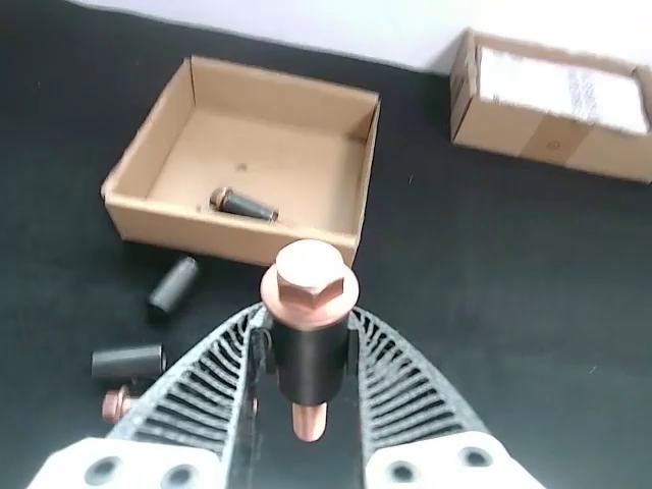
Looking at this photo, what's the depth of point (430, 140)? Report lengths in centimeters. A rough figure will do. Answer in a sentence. Seen from the camera, point (430, 140) lies at a depth of 42 cm.
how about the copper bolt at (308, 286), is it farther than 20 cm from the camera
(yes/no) No.
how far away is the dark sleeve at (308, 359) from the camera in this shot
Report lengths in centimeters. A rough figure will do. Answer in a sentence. From where the picture was taken, the dark sleeve at (308, 359) is about 12 cm away.
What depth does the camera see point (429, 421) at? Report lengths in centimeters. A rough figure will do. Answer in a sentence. In camera coordinates, point (429, 421) has a depth of 9 cm.
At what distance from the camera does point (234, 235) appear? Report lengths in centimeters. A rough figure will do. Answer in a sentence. Point (234, 235) lies at roughly 29 cm from the camera.
